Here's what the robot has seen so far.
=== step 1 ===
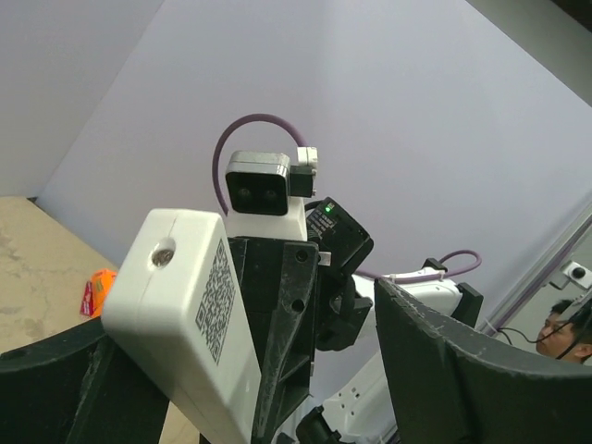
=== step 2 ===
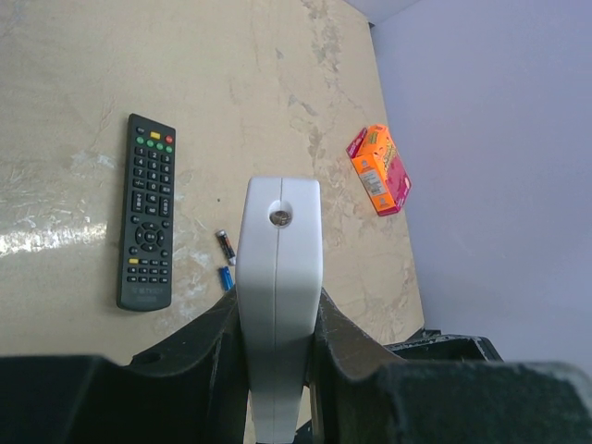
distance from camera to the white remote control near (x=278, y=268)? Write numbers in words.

seventy-nine millimetres

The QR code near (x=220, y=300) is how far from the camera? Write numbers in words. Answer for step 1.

one hundred three millimetres

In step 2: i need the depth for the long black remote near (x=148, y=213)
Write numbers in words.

three hundred twenty-nine millimetres

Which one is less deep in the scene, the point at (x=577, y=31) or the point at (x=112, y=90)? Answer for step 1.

the point at (x=112, y=90)

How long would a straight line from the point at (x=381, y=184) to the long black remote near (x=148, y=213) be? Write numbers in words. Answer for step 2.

four hundred thirty-nine millimetres

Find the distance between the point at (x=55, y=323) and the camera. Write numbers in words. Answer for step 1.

five hundred seventy-three millimetres

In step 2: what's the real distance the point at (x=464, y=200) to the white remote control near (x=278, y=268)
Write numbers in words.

seven hundred sixty-seven millimetres

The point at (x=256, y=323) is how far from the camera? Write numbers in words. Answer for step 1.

two hundred thirty-four millimetres

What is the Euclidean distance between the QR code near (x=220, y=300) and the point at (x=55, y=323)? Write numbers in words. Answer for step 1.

six hundred fifteen millimetres

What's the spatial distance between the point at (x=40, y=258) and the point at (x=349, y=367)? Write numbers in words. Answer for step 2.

three hundred three millimetres

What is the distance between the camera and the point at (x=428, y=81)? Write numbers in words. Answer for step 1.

seven hundred seventy-four millimetres

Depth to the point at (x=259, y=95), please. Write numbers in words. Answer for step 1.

eight hundred two millimetres

